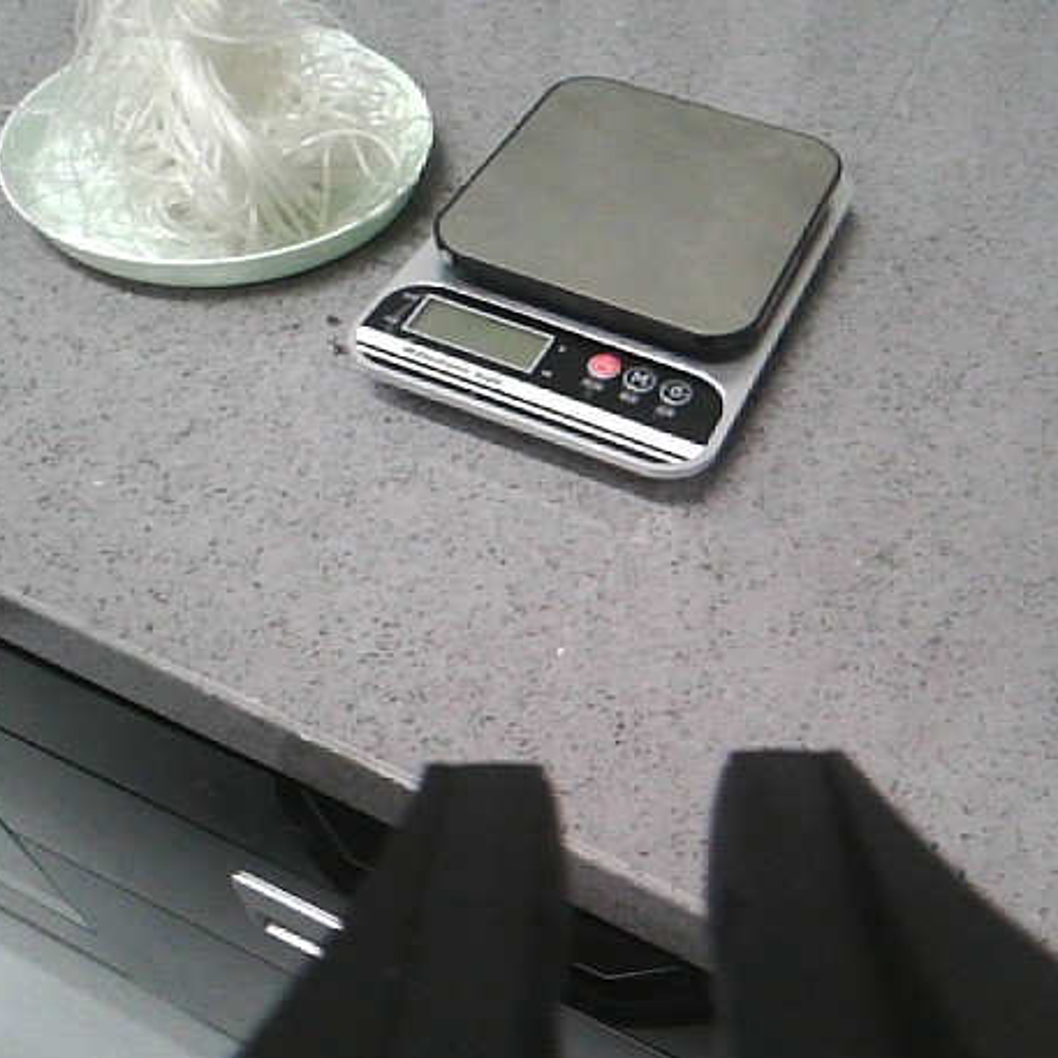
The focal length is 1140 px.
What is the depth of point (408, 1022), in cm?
9.0
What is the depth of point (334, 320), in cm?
46.3
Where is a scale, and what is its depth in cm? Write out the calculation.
Position in the image: (598, 299)
Opposite edges: (464, 189), (771, 349)
Apparent span = √((771 - 464)² + (349 - 189)²) = 346 px
Actual span ≈ 14.1 cm
Distance from the camera = focal length × actual span / apparent span = 1140 × 14.1 / 346 = 46.5 cm
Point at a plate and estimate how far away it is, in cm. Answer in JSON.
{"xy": [52, 209], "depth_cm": 47.1}
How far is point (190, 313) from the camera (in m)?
0.461
